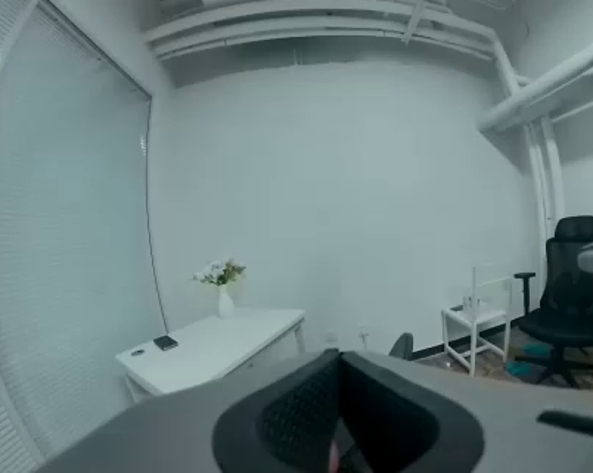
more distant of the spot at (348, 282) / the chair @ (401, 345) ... spot at (348, 282)
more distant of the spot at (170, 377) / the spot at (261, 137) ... spot at (261, 137)
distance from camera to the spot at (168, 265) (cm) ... 162
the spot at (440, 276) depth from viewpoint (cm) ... 157
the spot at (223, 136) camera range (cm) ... 170
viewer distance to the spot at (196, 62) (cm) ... 173
